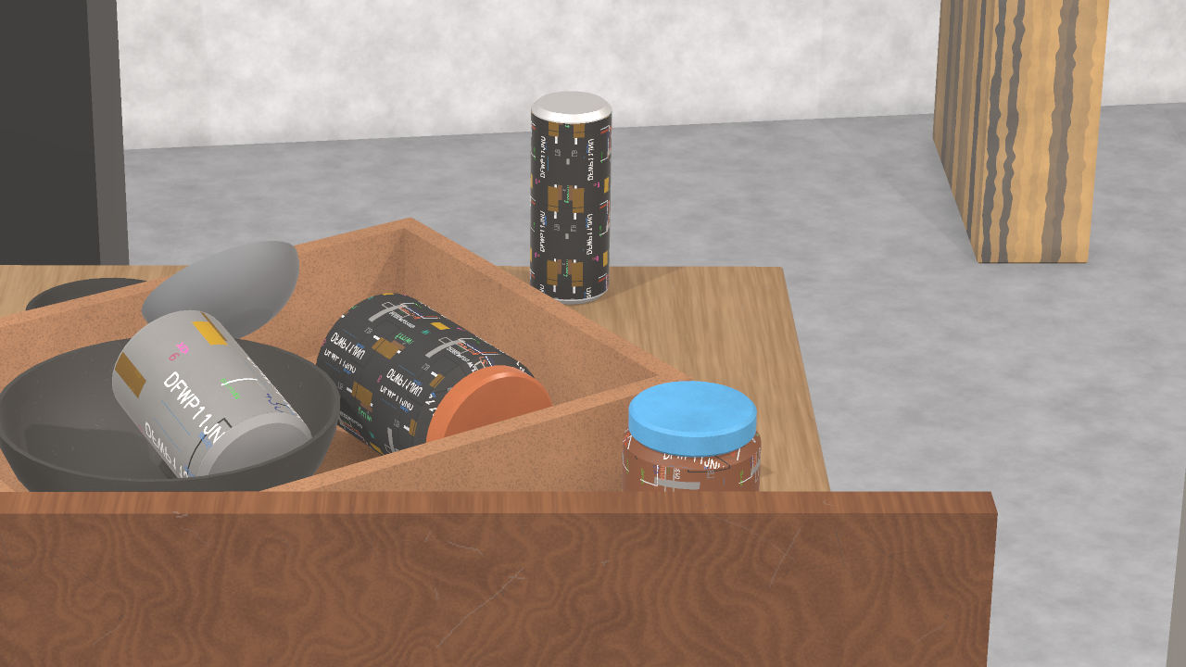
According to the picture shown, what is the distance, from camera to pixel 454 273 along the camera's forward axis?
200.2 centimetres

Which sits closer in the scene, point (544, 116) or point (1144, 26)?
point (544, 116)

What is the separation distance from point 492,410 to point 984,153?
2799 mm

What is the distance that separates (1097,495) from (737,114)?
1.374 meters

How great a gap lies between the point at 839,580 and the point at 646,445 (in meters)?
0.408

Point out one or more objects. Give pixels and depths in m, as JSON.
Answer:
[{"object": "jar", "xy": [419, 375], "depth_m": 1.819}]

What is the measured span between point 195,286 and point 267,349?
0.184ft

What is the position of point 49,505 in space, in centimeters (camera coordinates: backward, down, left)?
(-131.5, 7.1, 22.4)

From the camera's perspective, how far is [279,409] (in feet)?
5.790

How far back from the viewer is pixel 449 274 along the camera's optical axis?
200.7 cm

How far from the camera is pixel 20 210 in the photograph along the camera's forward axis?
3.936 m

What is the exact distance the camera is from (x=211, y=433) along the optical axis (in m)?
1.751

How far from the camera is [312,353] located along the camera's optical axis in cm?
203.1

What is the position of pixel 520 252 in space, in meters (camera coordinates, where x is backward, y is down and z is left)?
(-4.610, -0.117, 0.105)

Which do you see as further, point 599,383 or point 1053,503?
point 1053,503

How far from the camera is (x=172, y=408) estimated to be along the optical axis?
5.818 feet

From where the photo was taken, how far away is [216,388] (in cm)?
176.9

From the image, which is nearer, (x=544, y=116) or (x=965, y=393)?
(x=544, y=116)
